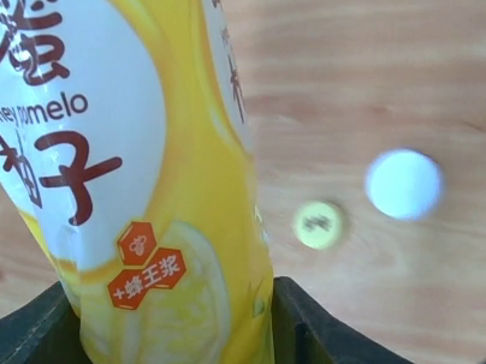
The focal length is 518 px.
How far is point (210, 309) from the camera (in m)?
0.10
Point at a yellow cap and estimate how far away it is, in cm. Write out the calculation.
Pixel: (317, 225)
Endpoints: (294, 225), (344, 225)
Size in the image = 344 − 294 = 50 px
Actual size ≈ 3.2 cm
Distance from the camera = focal length × actual size / size in the image = 518 × 3.2 / 50 = 33.2 cm
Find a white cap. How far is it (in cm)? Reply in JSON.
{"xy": [403, 184], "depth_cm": 29.1}
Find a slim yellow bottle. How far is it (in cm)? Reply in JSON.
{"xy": [100, 173], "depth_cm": 8.5}
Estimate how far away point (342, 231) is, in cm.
32.0
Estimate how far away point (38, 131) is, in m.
0.08
